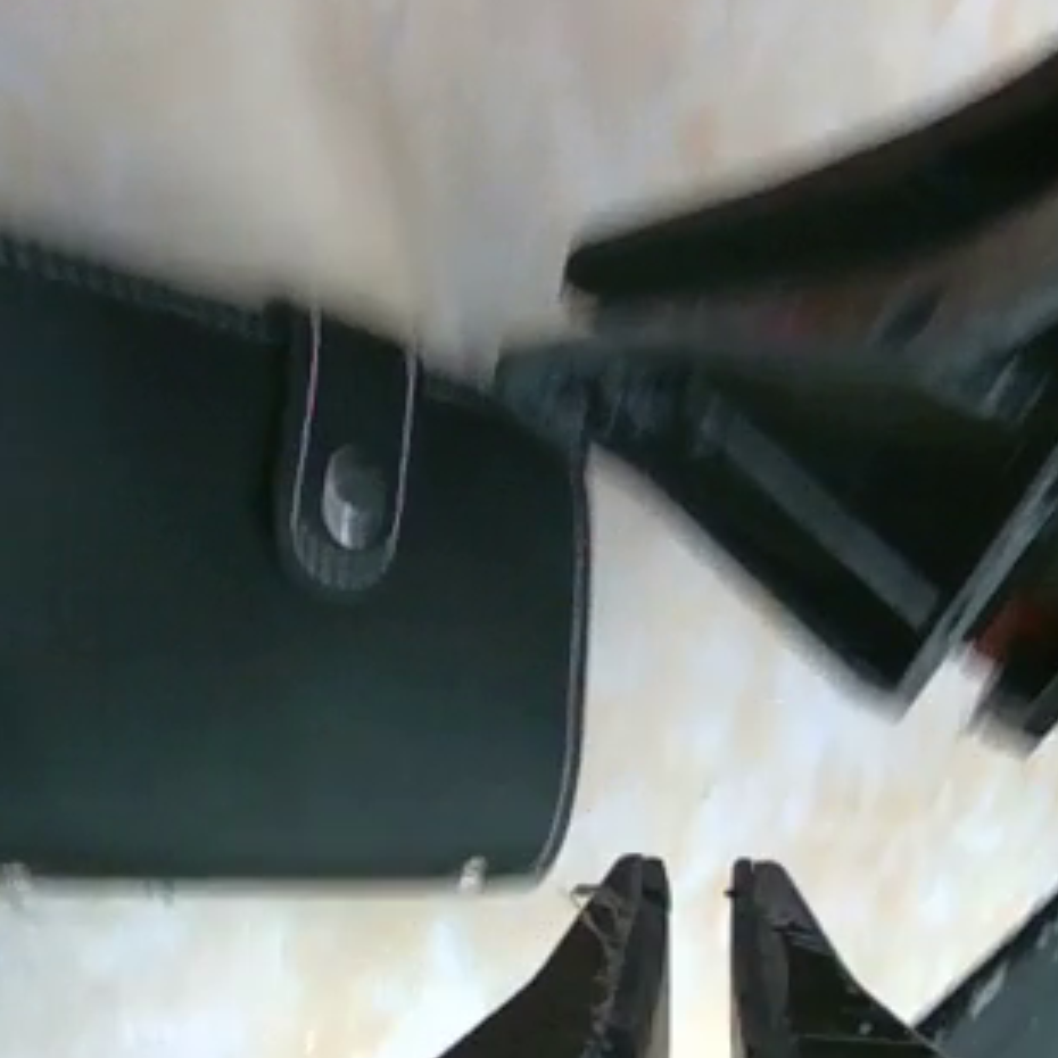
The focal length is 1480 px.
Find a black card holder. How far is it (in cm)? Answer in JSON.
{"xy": [223, 667], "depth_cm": 19.1}
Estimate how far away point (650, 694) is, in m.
0.281
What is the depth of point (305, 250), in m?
0.216
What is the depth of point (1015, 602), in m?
0.198
